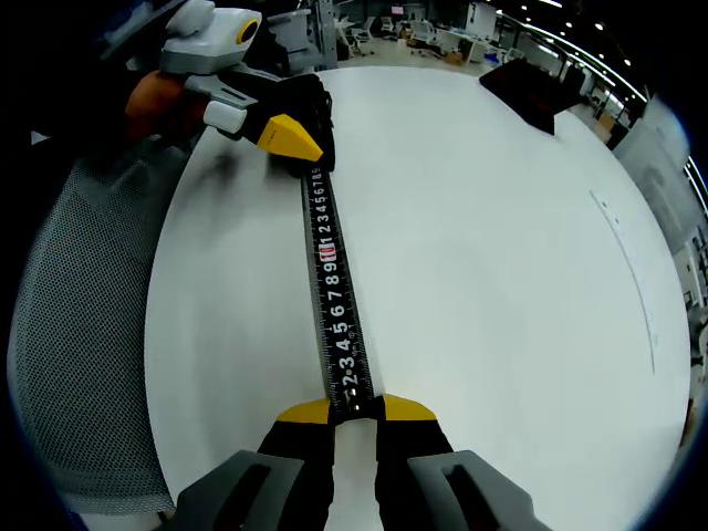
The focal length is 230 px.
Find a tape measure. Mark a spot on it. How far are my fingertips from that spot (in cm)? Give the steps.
Where the fingertips would meet: pixel (362, 387), depth: about 12.5 cm
Tape measure: pixel (345, 364), depth: about 11.2 cm
Ahead = object depth - fingertip depth = 11.2 - 12.5 = -1.3 cm
Right of the fingertips: about -0.9 cm
Down from the fingertips: about -2.0 cm
Total distance = sqrt(ahead^2 + right^2 + down^2) = sqrt((-1.3)^2 + (-0.9)^2 + (-2.0)^2) = 2.5 cm
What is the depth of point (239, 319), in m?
0.145
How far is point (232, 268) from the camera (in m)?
0.160
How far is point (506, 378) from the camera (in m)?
0.126
